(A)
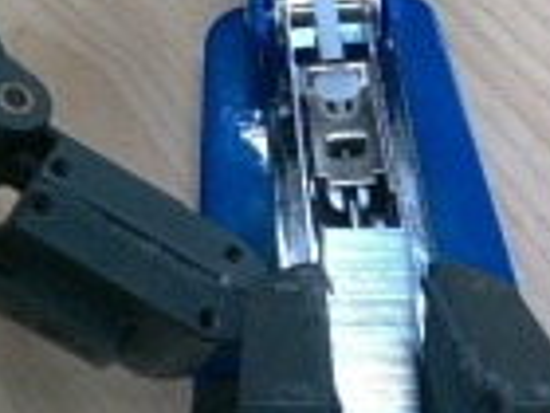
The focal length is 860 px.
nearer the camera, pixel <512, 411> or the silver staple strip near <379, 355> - Pixel <512, 411>.
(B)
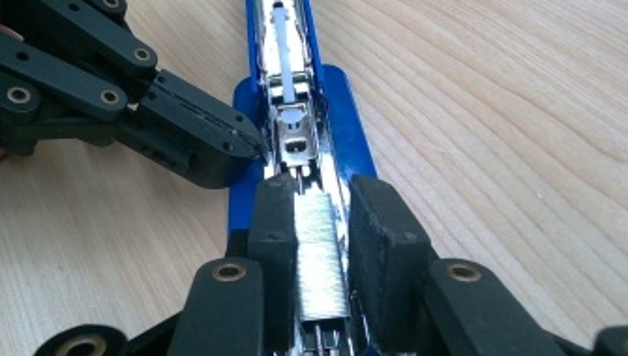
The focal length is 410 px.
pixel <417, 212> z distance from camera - 150 millimeters.
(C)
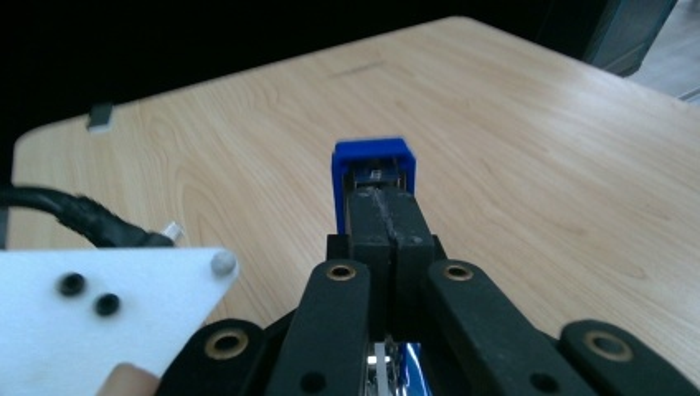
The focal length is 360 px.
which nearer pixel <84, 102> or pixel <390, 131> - Pixel <390, 131>.
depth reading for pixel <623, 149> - 317 millimeters.
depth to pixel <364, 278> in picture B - 81 millimeters.
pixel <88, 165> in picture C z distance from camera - 318 millimeters.
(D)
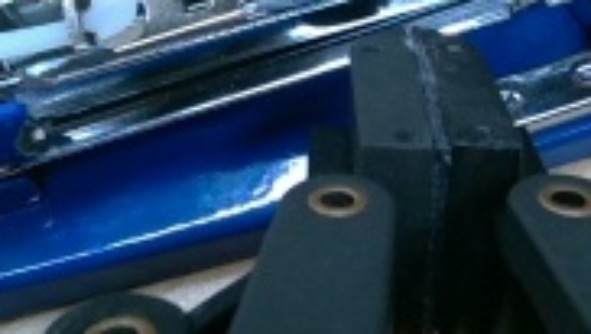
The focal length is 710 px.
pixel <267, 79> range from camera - 105 millimeters.
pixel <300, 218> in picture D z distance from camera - 70 millimeters.
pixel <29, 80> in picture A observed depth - 117 millimeters.
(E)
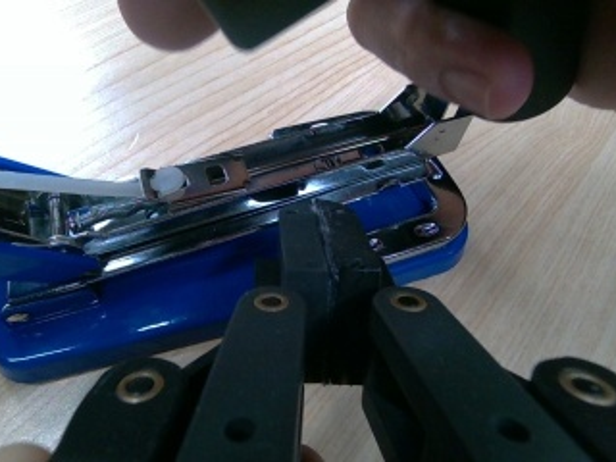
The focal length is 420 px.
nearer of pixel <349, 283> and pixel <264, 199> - Pixel <349, 283>.
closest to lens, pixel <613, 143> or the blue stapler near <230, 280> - The blue stapler near <230, 280>.
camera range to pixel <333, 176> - 111 millimeters.
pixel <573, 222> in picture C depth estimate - 258 millimeters.
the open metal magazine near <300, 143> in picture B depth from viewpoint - 118 millimeters.
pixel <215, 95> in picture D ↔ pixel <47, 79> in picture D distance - 23 millimeters.
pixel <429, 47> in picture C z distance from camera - 485 millimeters.
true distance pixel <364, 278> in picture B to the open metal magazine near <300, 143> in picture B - 50 millimeters.
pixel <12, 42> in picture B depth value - 104 millimeters.
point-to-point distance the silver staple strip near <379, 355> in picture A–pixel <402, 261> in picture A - 12 millimeters.
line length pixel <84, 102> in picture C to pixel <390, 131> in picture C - 497 millimeters.
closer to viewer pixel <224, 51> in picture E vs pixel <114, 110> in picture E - Pixel <114, 110> in picture E.
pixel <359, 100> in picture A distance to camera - 140 millimeters.
